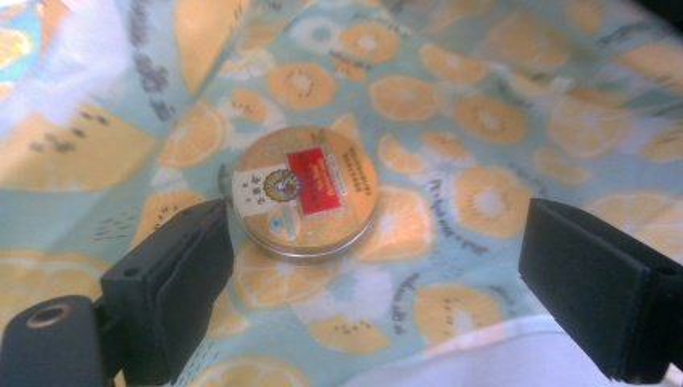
i need the depth for the spot at <371, 47>
Give it in cm. Digits only. 25.7
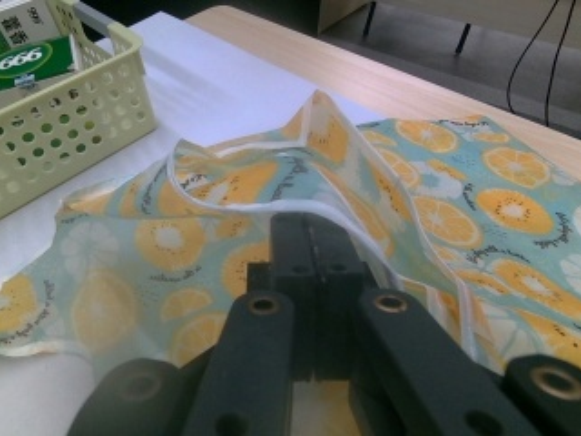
i need the depth for the spot at <385, 60>
Give it in cm. Digits only. 170.8
